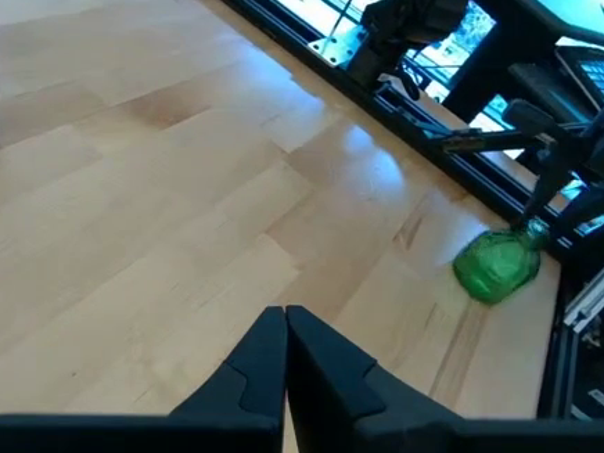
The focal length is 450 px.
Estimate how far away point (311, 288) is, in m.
0.380
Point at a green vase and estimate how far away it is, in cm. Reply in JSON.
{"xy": [499, 261], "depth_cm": 44.5}
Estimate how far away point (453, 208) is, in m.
0.544
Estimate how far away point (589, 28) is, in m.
0.737
